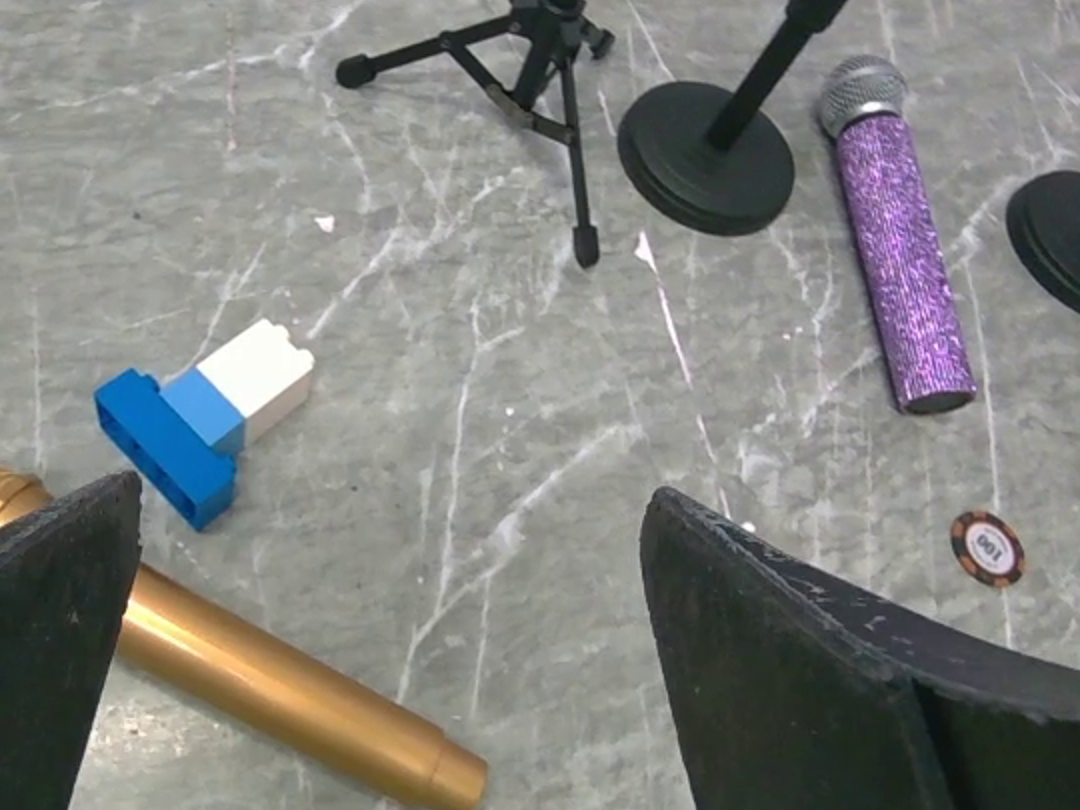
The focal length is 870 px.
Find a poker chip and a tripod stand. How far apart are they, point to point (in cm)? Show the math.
Poker chip: pixel (989, 551), depth: about 43.5 cm
Tripod stand: pixel (547, 21), depth: about 43.2 cm
Difference across the image: about 35.0 cm
Depth difference = 43.5 - 43.2 = 0.3 cm
Straight-line distance = sqrt(difference across the image^2 + depth difference^2) = sqrt(35.0^2 + 0.3^2) = 35.0 cm
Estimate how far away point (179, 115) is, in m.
0.459
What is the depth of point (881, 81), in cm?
52.3
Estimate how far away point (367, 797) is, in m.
0.329
